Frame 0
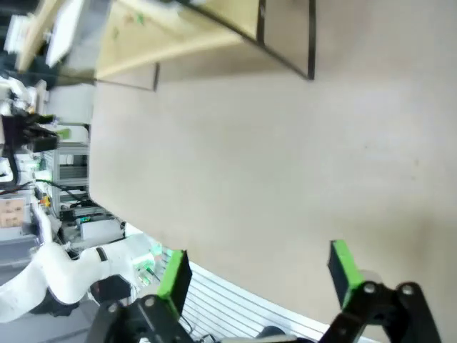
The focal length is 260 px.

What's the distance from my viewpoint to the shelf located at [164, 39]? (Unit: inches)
12.5 inches
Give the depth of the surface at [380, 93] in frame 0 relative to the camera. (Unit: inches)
11.7 inches
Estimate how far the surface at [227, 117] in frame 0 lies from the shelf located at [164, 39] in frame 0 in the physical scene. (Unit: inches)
7.4 inches
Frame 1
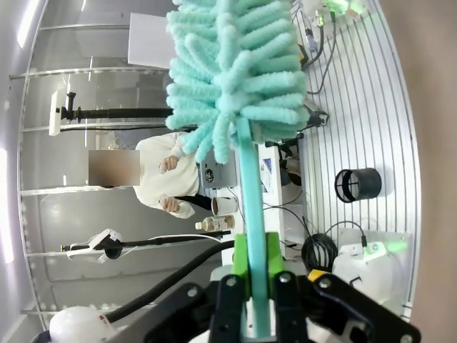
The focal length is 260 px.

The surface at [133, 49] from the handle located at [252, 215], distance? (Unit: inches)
28.0 inches
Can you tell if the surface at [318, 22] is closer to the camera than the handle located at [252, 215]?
no
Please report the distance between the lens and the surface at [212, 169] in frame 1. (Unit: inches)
39.2 inches
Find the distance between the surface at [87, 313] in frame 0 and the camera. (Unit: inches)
122.0 inches
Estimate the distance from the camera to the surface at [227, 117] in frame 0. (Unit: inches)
18.2 inches
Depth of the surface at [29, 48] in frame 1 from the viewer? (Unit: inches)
73.1 inches
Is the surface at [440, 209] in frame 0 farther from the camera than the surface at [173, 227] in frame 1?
no
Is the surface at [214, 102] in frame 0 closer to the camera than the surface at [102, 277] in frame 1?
yes
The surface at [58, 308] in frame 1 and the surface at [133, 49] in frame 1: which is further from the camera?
the surface at [58, 308] in frame 1
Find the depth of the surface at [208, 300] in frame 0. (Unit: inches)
28.7 inches
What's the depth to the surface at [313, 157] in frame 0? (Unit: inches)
14.5 inches
